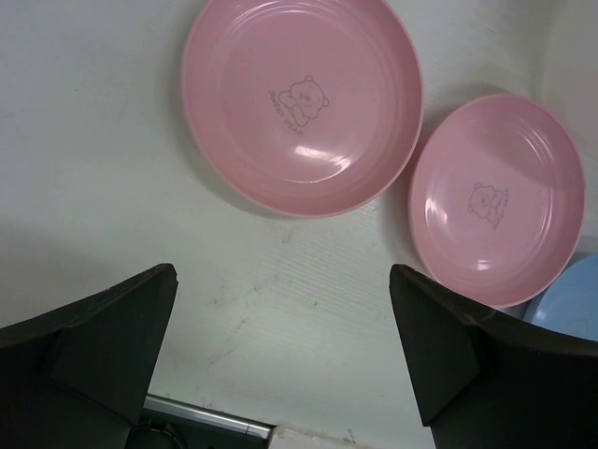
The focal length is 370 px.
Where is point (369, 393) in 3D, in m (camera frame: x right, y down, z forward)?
(0.065, 0.156, 0.348)

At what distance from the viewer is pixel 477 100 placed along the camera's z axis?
321mm

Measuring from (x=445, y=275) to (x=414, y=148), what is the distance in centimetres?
12.3

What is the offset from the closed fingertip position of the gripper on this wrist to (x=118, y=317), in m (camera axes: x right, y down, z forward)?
(-0.044, 0.008, -0.050)

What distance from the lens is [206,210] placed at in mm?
297

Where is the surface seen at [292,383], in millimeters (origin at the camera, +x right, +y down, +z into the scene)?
(-8, 139, 328)

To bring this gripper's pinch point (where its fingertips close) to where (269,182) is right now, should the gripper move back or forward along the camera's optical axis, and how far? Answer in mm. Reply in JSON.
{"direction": "forward", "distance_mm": 153}

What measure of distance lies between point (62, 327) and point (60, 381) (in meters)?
0.01

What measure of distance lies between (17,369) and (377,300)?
30.7cm

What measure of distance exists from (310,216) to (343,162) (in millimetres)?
64

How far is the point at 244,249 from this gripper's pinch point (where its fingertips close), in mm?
163

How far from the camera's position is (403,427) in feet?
1.18

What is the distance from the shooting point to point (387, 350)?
1.145 ft

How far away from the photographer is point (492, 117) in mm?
342

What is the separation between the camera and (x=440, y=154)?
1.106 ft

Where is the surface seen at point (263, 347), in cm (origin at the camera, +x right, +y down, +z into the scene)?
(-3.4, 10.2, 31.8)

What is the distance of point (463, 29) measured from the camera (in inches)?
13.47

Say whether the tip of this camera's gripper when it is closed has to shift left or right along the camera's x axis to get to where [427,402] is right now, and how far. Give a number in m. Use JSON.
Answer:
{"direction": "right", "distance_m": 0.044}

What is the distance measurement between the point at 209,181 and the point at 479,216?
0.852 ft

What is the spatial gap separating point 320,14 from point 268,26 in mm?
47

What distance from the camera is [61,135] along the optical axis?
0.874 feet

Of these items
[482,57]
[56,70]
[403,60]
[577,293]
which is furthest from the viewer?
[577,293]

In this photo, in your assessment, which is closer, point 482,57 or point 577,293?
point 482,57

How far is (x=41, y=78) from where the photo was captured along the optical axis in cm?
26.1

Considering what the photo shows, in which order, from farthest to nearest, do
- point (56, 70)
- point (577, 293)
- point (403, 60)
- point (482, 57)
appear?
point (577, 293)
point (482, 57)
point (403, 60)
point (56, 70)

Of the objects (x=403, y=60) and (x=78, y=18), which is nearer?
(x=78, y=18)

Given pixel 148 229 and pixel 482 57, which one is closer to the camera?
pixel 148 229
